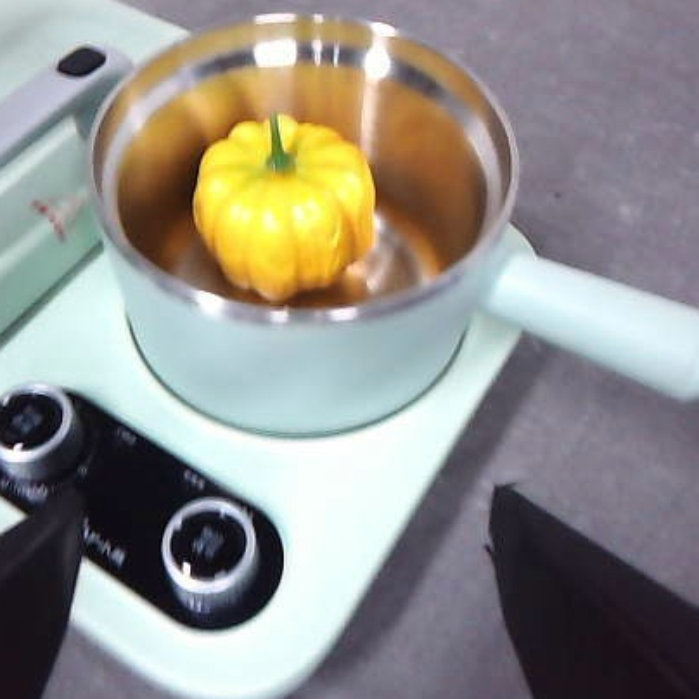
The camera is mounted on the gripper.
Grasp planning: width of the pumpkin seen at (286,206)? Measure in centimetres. About 7.8 centimetres, judging by the image.
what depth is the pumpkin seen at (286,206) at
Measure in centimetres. Looks like 31.6 centimetres.
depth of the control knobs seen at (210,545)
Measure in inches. About 10.6 inches from the camera.
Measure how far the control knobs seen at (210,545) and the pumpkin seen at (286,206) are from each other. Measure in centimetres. 13.6 centimetres
